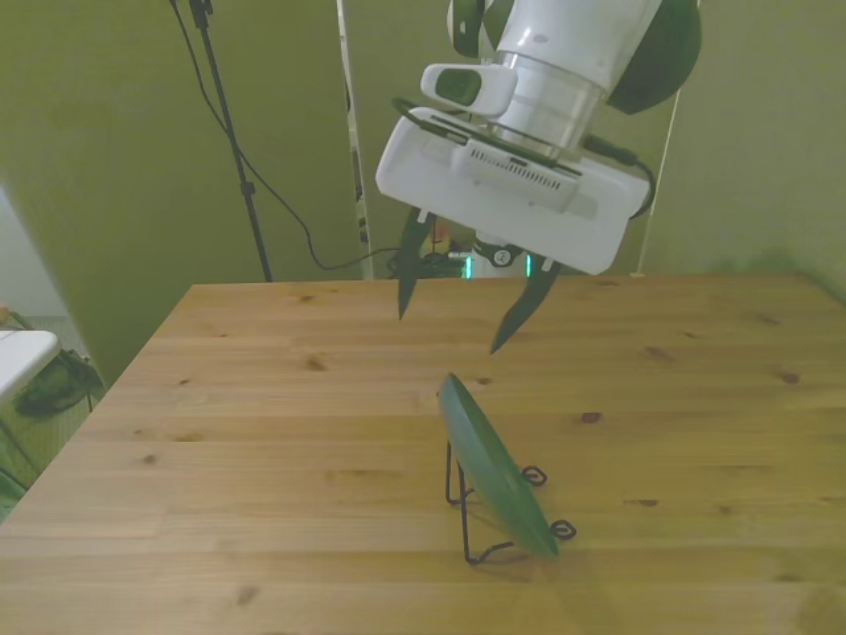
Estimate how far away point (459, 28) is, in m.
0.75
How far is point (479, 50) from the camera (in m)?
0.78
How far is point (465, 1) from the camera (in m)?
0.73
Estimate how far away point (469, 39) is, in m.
0.76
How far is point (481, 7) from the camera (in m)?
0.73
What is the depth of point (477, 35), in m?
0.75
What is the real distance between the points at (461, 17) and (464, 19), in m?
0.004
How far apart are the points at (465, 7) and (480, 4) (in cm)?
2.1
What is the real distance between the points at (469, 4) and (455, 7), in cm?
2.7
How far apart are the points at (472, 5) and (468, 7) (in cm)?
0.7
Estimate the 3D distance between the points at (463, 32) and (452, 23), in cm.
2.3
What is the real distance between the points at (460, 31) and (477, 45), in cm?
3.3
